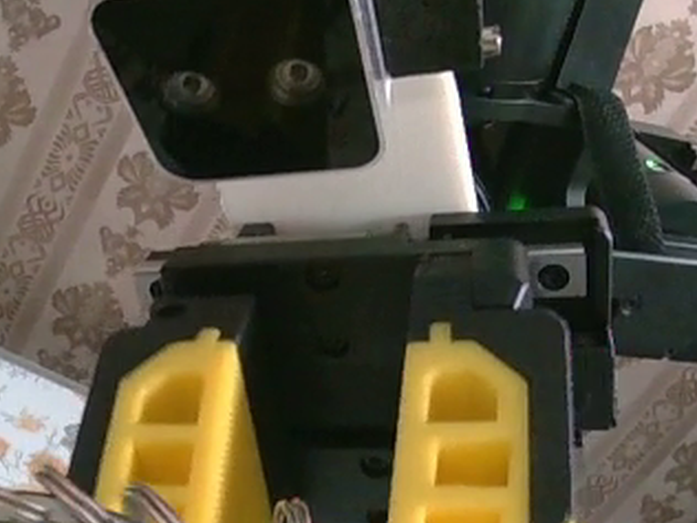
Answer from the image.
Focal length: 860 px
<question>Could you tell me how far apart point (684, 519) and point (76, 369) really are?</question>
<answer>0.598 m</answer>
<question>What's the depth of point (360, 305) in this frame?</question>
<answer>0.164 m</answer>
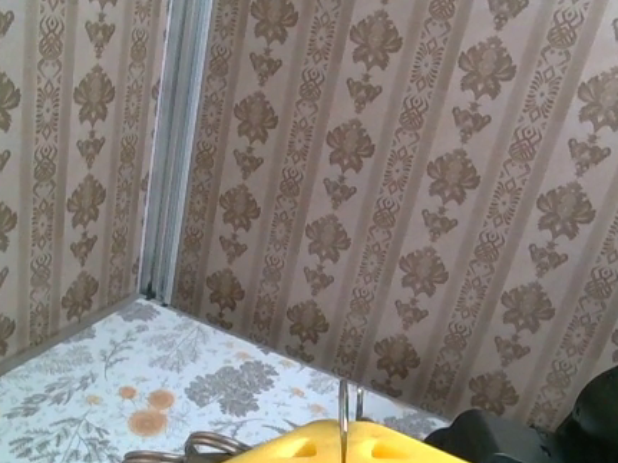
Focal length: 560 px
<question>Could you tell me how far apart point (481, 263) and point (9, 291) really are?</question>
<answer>0.571 m</answer>
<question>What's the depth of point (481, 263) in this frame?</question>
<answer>0.716 m</answer>
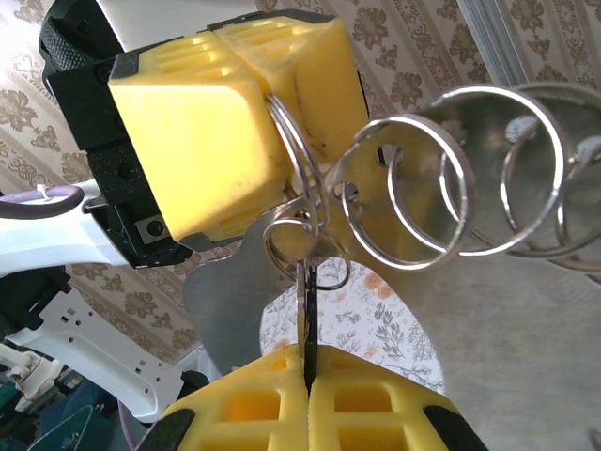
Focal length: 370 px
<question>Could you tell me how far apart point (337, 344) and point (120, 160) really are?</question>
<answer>0.500 m</answer>
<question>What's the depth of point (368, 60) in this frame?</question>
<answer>0.677 m</answer>
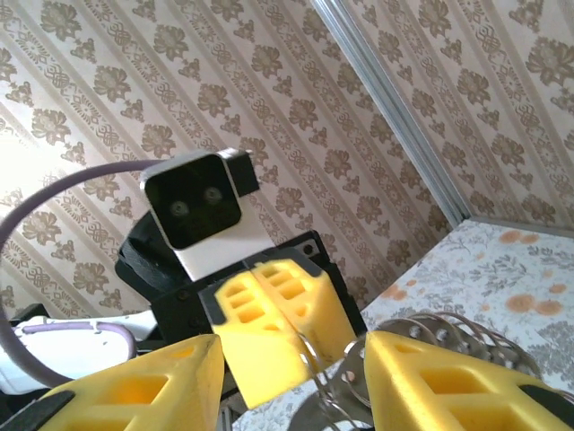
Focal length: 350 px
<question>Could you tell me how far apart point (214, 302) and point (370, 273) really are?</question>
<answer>0.756 m</answer>
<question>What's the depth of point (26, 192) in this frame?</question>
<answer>0.666 m</answer>
